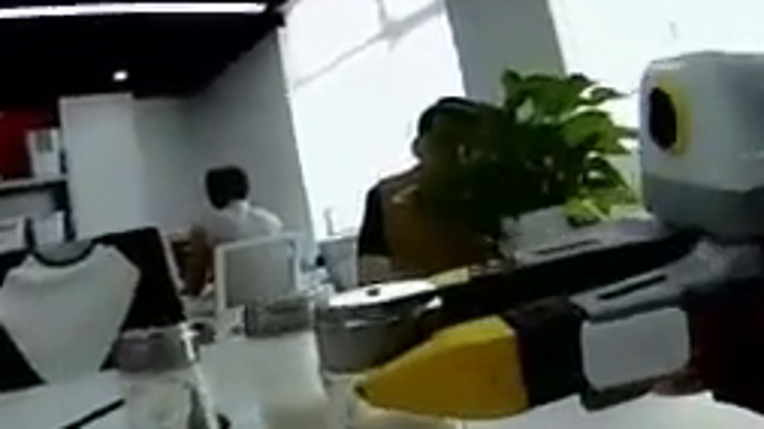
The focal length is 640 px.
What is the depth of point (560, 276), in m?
0.227
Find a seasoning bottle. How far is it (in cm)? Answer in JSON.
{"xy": [170, 409], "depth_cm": 34.6}
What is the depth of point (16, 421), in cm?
68.9
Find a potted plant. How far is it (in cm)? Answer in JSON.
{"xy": [532, 173], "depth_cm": 98.9}
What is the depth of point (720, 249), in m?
0.181
